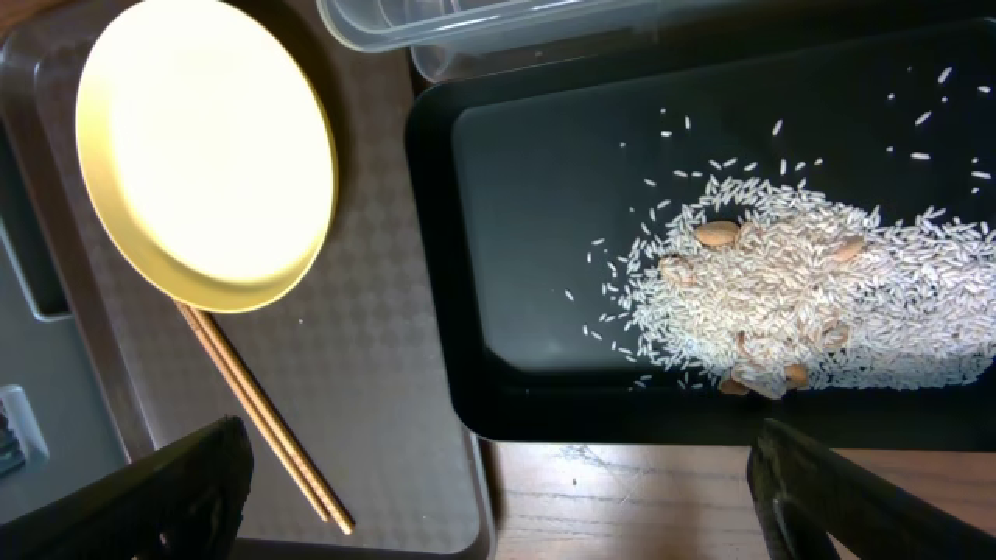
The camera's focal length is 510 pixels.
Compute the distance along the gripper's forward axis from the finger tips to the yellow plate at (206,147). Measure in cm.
24.8 cm
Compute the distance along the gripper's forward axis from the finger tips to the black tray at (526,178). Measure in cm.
19.7 cm
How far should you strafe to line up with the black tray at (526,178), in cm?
1.7 cm to the right
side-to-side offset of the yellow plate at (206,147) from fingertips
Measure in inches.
7.2 in to the left
